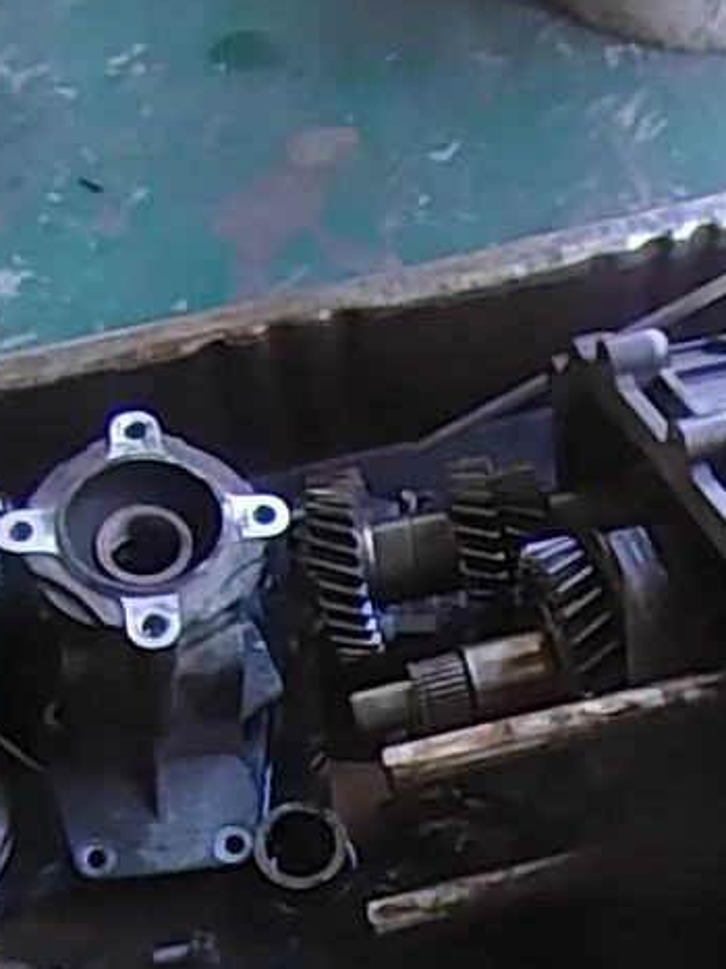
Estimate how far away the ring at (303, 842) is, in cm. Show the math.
Edge pixels: (252, 848), (353, 848)
True size ≈ 4.3 cm
Size in the image = 353 - 252 = 101 px
Focal length ≈ 1320 px
Distance from the camera = focal length * true size / size in the image = 1320 * 4.3 / 101 = 56.2 cm
